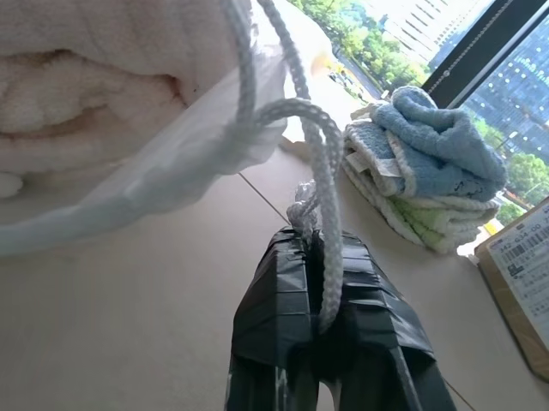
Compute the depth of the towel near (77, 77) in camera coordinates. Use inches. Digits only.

4.7

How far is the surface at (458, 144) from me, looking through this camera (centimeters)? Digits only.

28.6

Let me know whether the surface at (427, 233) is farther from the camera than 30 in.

no

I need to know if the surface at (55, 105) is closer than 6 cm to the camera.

no

